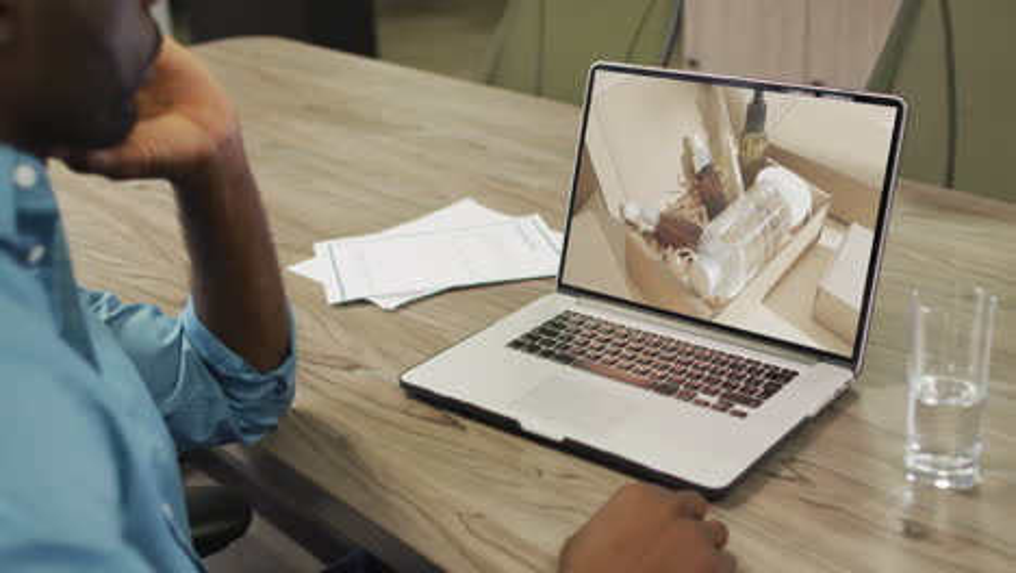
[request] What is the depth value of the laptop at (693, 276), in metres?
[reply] ~1.470 metres.
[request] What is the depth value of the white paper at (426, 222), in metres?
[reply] ~1.807 metres.
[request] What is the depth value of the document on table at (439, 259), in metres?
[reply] ~1.701 metres.
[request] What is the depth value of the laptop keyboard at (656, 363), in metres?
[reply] ~1.431 metres.
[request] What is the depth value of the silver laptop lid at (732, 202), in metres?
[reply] ~1.440 metres.
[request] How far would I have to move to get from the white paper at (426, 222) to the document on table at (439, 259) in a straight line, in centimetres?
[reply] ~11.5 centimetres.
